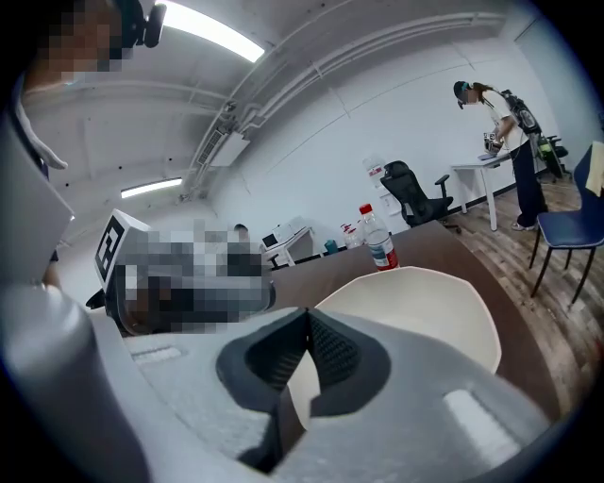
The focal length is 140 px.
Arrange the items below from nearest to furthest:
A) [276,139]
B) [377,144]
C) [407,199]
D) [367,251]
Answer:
[367,251] → [407,199] → [377,144] → [276,139]

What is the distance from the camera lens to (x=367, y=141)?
2.02 metres

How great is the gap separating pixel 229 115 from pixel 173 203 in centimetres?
322.6

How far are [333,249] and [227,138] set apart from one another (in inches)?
123.75

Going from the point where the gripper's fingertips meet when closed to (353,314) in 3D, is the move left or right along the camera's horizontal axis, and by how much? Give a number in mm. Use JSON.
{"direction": "right", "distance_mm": 122}

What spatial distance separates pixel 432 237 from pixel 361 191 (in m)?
2.13

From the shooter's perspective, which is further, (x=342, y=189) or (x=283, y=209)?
(x=283, y=209)

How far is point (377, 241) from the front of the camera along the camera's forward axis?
36.4 centimetres

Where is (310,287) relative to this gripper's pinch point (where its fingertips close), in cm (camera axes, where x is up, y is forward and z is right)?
(-15.6, 48.4, 3.4)

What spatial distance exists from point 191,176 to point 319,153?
135.90 inches

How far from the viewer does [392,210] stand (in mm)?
2055

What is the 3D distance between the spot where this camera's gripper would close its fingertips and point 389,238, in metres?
0.35

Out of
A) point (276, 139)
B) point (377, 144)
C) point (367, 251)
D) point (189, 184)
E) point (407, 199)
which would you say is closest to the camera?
point (367, 251)

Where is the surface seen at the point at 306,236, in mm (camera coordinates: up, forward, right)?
(37, 2974, 53)

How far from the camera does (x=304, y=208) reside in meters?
2.91

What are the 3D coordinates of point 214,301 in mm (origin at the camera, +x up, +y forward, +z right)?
(-42, 82, -59)

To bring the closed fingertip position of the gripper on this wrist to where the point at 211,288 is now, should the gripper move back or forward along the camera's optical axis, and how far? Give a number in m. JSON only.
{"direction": "back", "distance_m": 0.023}

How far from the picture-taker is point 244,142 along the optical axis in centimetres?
272.2

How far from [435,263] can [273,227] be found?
332.6 centimetres

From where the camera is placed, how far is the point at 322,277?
2.021 ft

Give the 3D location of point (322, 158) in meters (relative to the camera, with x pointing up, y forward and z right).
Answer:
(1.463, 2.444, 0.343)

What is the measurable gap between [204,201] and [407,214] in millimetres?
5621

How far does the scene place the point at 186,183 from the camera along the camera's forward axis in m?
3.25

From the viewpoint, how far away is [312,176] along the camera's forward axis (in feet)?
8.64

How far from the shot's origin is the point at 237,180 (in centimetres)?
352.9

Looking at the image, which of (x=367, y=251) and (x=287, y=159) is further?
(x=287, y=159)

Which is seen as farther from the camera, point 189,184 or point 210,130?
point 189,184
